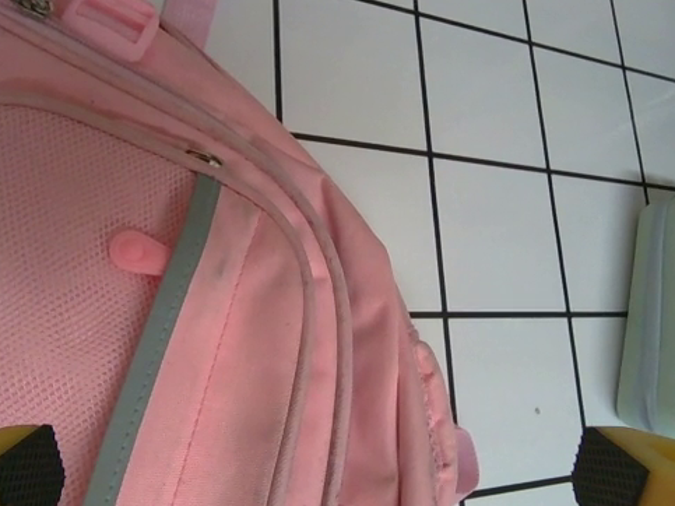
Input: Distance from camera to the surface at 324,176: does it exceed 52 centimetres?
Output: Nope.
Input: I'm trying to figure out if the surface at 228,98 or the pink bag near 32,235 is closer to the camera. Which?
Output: The pink bag near 32,235.
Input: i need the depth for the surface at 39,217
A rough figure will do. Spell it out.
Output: Eighteen centimetres.
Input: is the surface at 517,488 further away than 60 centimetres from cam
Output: Nope.
